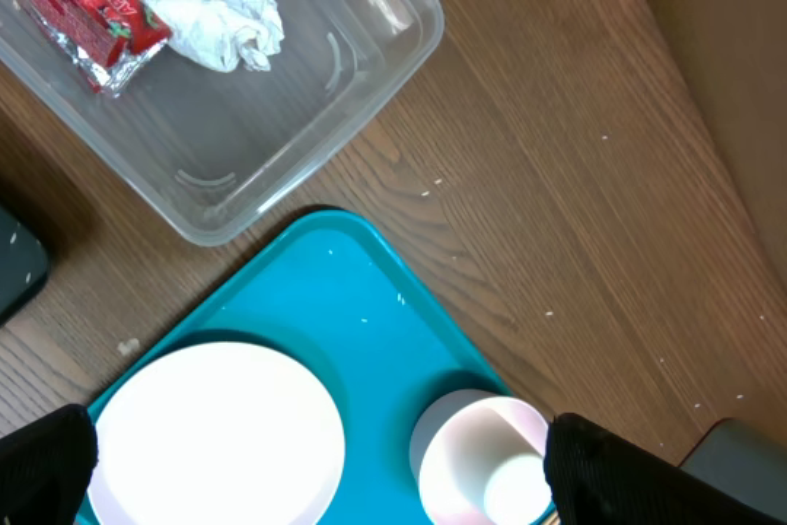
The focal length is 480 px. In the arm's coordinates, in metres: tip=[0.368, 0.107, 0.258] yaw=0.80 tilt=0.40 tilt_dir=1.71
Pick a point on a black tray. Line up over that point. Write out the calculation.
Black tray: pixel (10, 264)
Going straight down, the gripper lands at: (231, 261)
Offset right in the image ≈ -0.140 m
Offset up in the image ≈ 0.003 m
Image right, in the arm's axes = (cos(yaw), sin(yaw)) = (cos(0.80), sin(0.80)) = (0.697, 0.717)
Image up, in the arm's axes = (-sin(yaw), cos(yaw)) = (-0.717, 0.697)
Move = offset right × image right + offset up × image up = -0.140 × (0.697, 0.717) + 0.003 × (-0.717, 0.697) = (-0.100, -0.098) m
Target = tip + move = (0.368, 0.107) + (-0.100, -0.098) = (0.268, 0.009) m
Length of the move = √((-0.100)² + (-0.098)²) = 0.140 m
Already lined up (within 0.02 m)? 0.140 ≥ 0.02, so no
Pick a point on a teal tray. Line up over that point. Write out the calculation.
Teal tray: pixel (328, 301)
Going straight down, the gripper lands at: (231, 261)
Offset right in the image ≈ 0.073 m
Offset up in the image ≈ -0.032 m
Image right, in the arm's axes = (cos(yaw), sin(yaw)) = (cos(0.80), sin(0.80)) = (0.697, 0.717)
Image up, in the arm's axes = (-sin(yaw), cos(yaw)) = (-0.717, 0.697)
Move = offset right × image right + offset up × image up = 0.073 × (0.697, 0.717) + (-0.032) × (-0.717, 0.697) = (0.074, 0.030) m
Target = tip + move = (0.368, 0.107) + (0.074, 0.030) = (0.442, 0.137) m
Length of the move = √(0.074² + 0.030²) = 0.080 m
Already lined up (within 0.02 m)? 0.080 ≥ 0.02, so no
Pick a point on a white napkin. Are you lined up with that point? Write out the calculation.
White napkin: pixel (228, 29)
Going straight down, the gripper lands at: (231, 261)
Offset right in the image ≈ -0.002 m
Offset up in the image ≈ 0.144 m
Image right, in the arm's axes = (cos(yaw), sin(yaw)) = (cos(0.80), sin(0.80)) = (0.697, 0.717)
Image up, in the arm's axes = (-sin(yaw), cos(yaw)) = (-0.717, 0.697)
Move = offset right × image right + offset up × image up = -0.002 × (0.697, 0.717) + 0.144 × (-0.717, 0.697) = (-0.105, 0.099) m
Target = tip + move = (0.368, 0.107) + (-0.105, 0.099) = (0.263, 0.206) m
Length of the move = √((-0.105)² + 0.099²) = 0.144 m
Lined up (within 0.02 m)? 0.144 ≥ 0.02, so no
